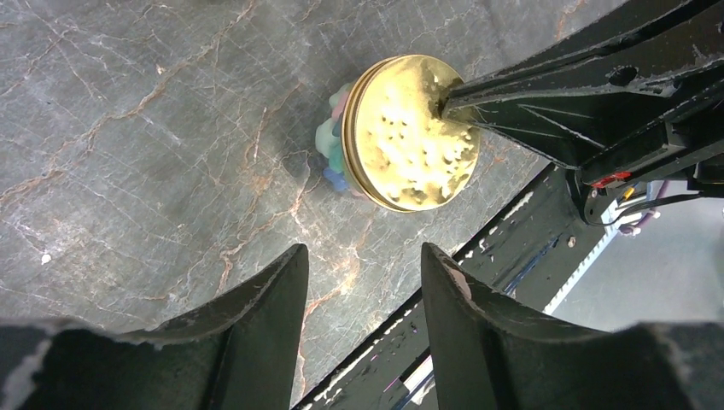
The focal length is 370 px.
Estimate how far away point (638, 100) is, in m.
0.16
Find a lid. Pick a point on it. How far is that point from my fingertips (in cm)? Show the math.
Where the fingertips would meet: at (362, 252), depth: about 14.9 cm
Lid: at (414, 131), depth: about 19.3 cm
Forward = object depth - fingertip depth = 19.3 - 14.9 = 4.4 cm
Right of the fingertips: about 2.6 cm
Down from the fingertips: about -5.7 cm
Straight-line distance = sqrt(forward^2 + right^2 + down^2) = sqrt(4.4^2 + 2.6^2 + (-5.7)^2) = 7.7 cm
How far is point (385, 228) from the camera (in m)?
0.27
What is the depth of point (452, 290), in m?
0.10
